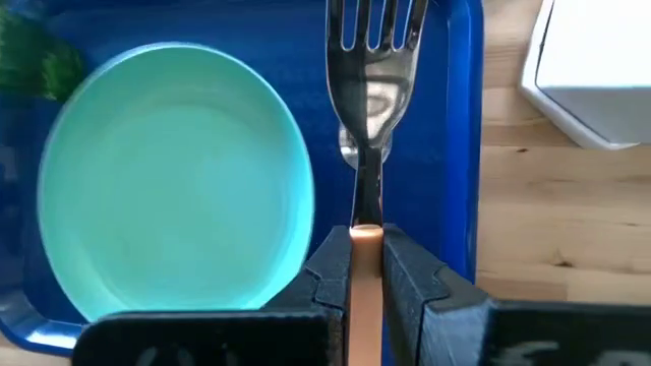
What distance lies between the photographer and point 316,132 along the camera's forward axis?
280 mm

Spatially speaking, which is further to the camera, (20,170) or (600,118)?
(20,170)

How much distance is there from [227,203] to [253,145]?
56 mm

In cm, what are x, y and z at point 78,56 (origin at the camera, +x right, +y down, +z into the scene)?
(-25.2, -12.8, 32.5)

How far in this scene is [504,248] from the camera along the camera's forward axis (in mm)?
254

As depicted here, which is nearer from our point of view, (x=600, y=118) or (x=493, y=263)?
(x=600, y=118)

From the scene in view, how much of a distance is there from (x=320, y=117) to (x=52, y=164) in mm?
243

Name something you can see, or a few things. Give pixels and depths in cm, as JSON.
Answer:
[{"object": "fork", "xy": [371, 61], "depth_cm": 10.2}]

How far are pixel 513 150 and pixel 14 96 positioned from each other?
0.474 m

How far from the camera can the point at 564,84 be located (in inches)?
8.06

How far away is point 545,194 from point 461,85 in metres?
0.105

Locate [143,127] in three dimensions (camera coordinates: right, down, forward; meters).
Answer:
(-0.176, -0.053, 0.307)

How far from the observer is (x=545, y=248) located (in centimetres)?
24.9

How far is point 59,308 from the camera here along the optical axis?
33.3 cm

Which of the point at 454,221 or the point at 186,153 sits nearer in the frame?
the point at 454,221

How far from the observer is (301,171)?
25.1cm

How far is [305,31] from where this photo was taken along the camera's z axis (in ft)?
0.940

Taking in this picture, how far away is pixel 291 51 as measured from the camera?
11.34 inches
